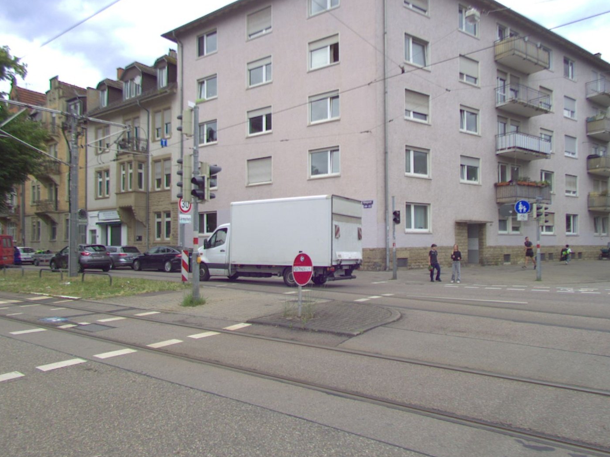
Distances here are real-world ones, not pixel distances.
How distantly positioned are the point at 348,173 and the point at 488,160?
33.6ft

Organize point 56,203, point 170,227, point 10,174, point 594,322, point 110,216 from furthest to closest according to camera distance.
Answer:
point 56,203, point 110,216, point 170,227, point 10,174, point 594,322

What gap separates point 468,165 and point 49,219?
3533 cm

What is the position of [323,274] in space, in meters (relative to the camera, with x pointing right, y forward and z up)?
(0.61, 14.66, -1.49)

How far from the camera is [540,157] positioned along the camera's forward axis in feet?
91.8

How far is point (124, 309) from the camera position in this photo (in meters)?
10.3

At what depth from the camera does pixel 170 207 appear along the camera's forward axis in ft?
100

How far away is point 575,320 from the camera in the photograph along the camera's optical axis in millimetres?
8090

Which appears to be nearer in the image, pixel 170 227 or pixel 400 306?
pixel 400 306

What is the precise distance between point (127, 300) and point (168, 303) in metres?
1.71

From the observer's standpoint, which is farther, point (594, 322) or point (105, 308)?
point (105, 308)

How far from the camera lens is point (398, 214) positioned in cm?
1852

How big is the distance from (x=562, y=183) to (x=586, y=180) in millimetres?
3885

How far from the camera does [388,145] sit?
21.9m

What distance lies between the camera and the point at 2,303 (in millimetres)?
12147

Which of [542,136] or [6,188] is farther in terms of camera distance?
[542,136]

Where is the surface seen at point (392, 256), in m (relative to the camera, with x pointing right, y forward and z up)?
(4.37, 21.90, -1.36)

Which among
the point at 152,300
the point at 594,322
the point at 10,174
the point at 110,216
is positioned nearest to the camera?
the point at 594,322

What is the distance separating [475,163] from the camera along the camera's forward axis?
26194 mm

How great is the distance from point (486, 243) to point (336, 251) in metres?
16.0

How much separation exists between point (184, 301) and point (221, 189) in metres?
17.2

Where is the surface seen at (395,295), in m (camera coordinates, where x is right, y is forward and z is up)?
(2.67, 12.85, -1.92)

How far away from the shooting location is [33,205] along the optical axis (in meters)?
43.3
